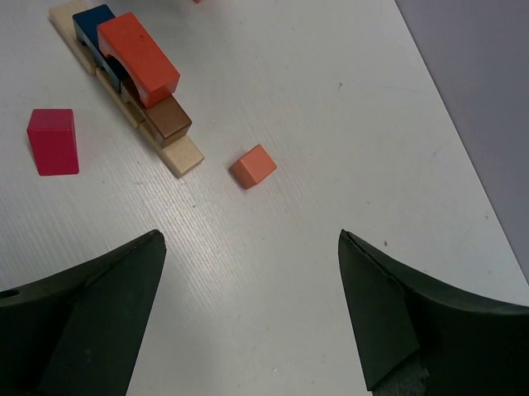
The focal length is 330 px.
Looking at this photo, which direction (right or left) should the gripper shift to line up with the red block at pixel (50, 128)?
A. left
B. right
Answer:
A
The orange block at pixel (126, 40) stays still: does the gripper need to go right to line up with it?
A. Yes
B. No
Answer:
B
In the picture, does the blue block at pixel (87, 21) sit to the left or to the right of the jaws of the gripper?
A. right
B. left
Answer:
B
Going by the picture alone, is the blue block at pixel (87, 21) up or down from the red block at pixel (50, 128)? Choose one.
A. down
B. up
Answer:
B
